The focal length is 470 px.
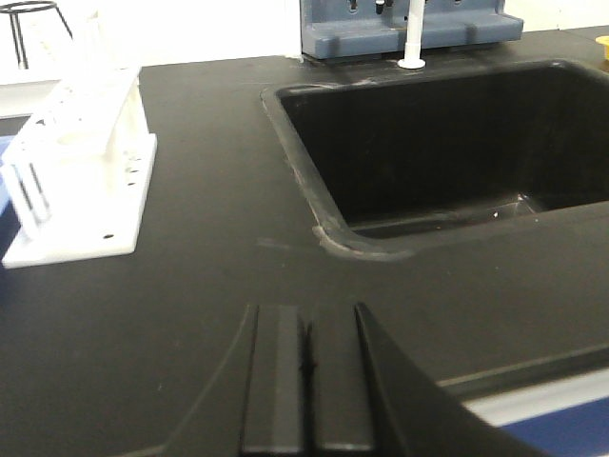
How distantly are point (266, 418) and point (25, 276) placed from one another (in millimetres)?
357

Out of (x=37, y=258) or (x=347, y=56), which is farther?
(x=347, y=56)

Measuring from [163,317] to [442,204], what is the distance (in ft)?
2.172

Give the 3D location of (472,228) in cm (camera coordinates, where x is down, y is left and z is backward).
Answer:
(1.0, -14.2, -40.4)

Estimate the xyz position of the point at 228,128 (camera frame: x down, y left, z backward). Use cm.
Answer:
(-11.5, 10.1, -60.7)

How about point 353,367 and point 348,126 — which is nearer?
point 353,367

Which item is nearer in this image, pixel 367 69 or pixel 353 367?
pixel 353 367

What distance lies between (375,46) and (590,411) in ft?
2.083

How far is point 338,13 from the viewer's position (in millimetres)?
856

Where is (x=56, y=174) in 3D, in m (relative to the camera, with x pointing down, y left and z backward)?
(-0.032, 0.190, -0.357)

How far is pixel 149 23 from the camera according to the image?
32.37 inches

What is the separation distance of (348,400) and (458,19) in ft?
3.019

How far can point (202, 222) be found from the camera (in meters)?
0.424

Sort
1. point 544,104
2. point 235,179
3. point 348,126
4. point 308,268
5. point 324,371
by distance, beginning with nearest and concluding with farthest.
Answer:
point 324,371
point 308,268
point 235,179
point 348,126
point 544,104

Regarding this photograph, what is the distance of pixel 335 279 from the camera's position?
1.161ft

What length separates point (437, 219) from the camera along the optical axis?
2.846 feet

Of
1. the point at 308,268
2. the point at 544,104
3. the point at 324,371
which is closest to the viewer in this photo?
the point at 324,371

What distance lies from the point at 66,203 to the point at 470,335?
12.71 inches

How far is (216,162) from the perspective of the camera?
0.525 meters

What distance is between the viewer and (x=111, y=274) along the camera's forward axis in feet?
1.202

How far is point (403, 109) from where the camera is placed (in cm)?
77.3

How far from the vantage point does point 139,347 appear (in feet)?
1.001

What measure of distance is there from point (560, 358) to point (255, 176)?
320mm
